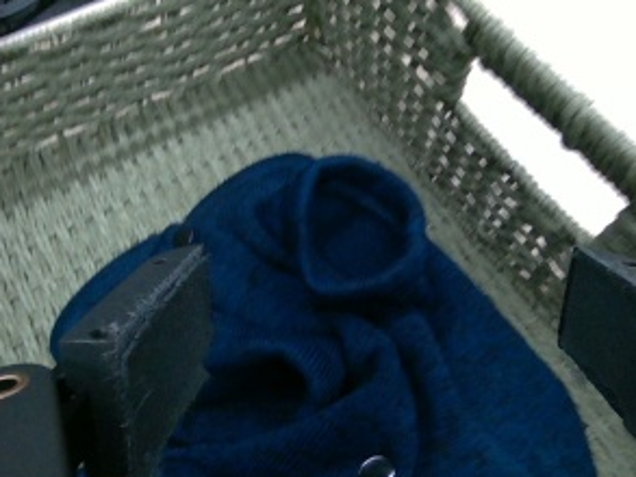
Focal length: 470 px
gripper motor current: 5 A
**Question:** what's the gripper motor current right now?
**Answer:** The gripper motor current is 5 A.

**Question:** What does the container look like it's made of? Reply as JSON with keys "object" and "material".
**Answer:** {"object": "basket", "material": "woven cord or fiber"}

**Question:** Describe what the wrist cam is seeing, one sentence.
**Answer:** A crumpled dark blue fabric item with buttons lies in a greenish-grey woven basket, with dark gripper fingers visible at the left and right edges.

**Question:** Tell me the distance from the viewpoint to the spot at pixel (x=85, y=183). In mm, please. Answer in JSON.
**Answer:** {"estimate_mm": 279}

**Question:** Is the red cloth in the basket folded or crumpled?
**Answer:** The cloth is blue, not red, and it's crumpled.

